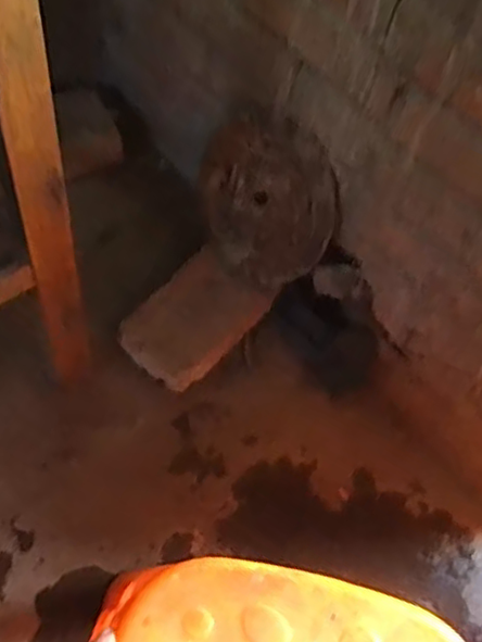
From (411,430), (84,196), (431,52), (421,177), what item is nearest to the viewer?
(431,52)

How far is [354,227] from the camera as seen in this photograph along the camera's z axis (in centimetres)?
76.4

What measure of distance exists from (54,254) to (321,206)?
0.959 feet

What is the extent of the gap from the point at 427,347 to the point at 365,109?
0.838 ft

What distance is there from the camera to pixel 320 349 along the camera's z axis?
33.74 inches

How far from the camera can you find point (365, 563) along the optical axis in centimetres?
75.7

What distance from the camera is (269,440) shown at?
808mm

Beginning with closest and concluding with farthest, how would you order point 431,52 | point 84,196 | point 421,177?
point 431,52 < point 421,177 < point 84,196

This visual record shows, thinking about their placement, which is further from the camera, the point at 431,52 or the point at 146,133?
the point at 146,133

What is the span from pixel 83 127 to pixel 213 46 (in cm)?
24.9

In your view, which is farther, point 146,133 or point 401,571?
point 146,133

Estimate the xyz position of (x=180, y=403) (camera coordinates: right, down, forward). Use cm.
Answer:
(-7.2, 9.8, 82.2)

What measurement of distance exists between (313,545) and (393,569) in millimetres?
90

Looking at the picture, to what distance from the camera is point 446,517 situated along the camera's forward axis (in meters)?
0.784

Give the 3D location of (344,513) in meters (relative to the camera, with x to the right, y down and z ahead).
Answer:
(0.117, 0.218, 0.782)

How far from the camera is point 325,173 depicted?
0.743 meters

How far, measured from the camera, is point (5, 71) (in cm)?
46.3

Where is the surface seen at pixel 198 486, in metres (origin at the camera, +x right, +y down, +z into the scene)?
(-0.048, 0.184, 0.767)

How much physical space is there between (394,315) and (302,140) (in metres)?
0.213

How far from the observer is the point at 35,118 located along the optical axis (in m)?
0.502

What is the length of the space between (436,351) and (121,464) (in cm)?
36.6

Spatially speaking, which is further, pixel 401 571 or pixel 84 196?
pixel 84 196

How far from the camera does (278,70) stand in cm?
74.4
